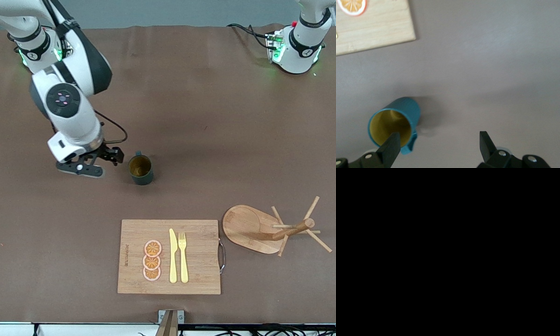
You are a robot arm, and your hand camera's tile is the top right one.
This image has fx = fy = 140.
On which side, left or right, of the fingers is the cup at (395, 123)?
Left
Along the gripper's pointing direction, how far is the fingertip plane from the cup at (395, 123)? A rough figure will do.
15 cm
